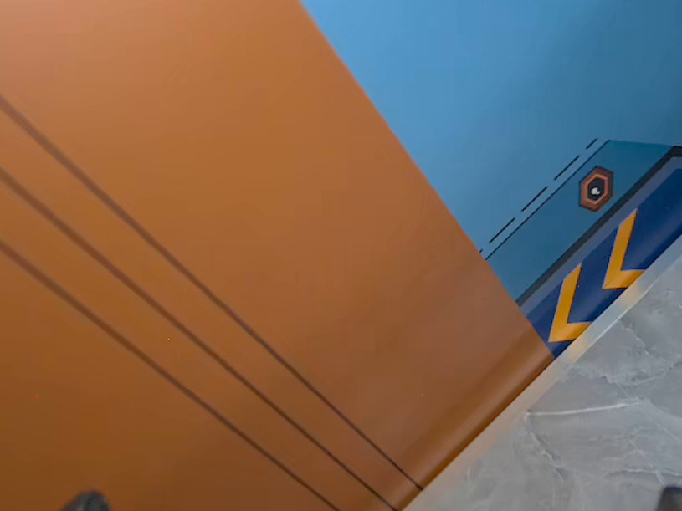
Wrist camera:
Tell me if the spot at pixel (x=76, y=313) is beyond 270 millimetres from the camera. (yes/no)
yes
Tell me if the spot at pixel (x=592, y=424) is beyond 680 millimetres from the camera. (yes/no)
no
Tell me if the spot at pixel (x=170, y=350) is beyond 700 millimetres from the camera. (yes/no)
no
